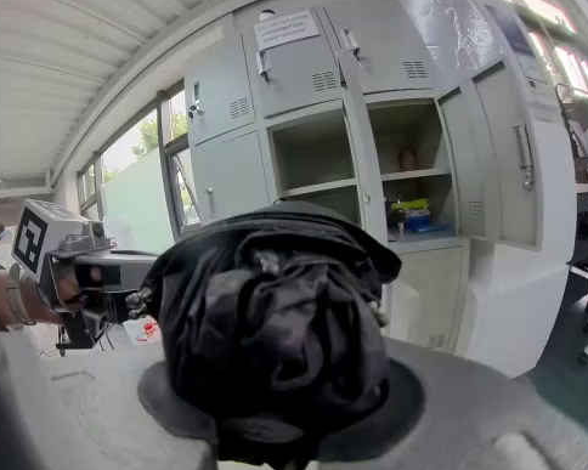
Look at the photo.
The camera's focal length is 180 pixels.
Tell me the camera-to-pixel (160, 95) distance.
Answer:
Looks like 1.236 m.
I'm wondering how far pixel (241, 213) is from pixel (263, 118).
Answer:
Approximately 0.313 m.
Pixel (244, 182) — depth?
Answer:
Maybe 0.568 m.
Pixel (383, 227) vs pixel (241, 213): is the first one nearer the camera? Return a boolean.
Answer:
true
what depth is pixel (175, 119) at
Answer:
Its depth is about 1.346 m.
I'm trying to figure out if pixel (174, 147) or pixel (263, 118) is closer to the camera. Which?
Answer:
Pixel (263, 118) is closest.
